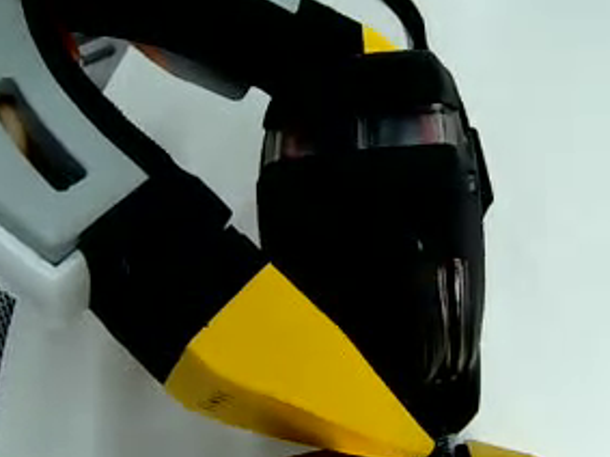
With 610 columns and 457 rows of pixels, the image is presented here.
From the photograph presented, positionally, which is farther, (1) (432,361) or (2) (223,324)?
(1) (432,361)

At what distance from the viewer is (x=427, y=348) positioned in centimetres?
9.1

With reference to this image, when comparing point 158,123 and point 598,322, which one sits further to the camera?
point 158,123

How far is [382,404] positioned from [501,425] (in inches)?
3.05

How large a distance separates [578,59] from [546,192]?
0.10 m

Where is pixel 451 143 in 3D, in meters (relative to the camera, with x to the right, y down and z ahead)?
(0.031, -0.018, 0.093)

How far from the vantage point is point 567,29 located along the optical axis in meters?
0.23

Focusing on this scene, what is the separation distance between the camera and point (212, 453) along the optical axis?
0.14 m

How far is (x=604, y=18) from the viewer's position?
0.23 m

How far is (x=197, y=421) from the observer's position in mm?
153

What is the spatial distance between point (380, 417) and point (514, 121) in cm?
17.0

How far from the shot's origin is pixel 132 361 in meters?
0.17

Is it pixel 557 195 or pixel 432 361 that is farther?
pixel 557 195

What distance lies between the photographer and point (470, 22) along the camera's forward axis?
0.25m

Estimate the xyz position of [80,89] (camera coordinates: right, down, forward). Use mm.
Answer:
(-43, -25, 76)

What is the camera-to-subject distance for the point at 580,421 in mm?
117

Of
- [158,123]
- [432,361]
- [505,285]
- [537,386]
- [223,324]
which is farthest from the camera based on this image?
[158,123]

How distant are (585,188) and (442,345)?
0.12 meters

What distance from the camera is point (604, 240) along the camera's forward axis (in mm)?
149

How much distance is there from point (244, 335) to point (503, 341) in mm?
107

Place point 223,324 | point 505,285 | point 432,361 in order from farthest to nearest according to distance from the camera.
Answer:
point 505,285 → point 432,361 → point 223,324

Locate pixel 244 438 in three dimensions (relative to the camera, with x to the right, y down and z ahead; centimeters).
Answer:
(-2.4, 7.2, 14.6)

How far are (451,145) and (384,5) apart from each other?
9.58 inches
